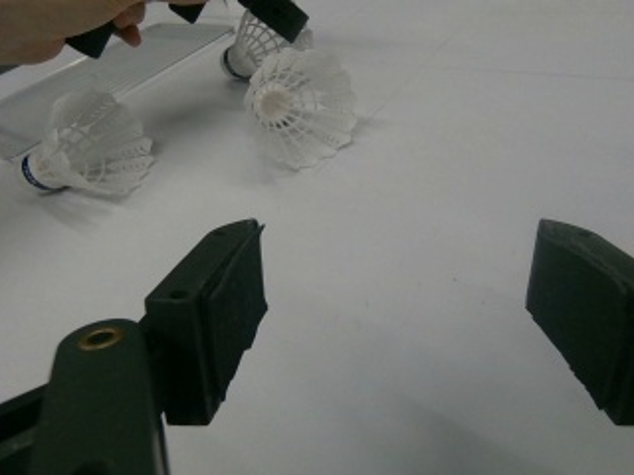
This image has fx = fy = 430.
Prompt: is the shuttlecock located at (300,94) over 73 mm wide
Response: no

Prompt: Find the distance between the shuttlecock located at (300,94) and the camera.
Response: about 236 mm

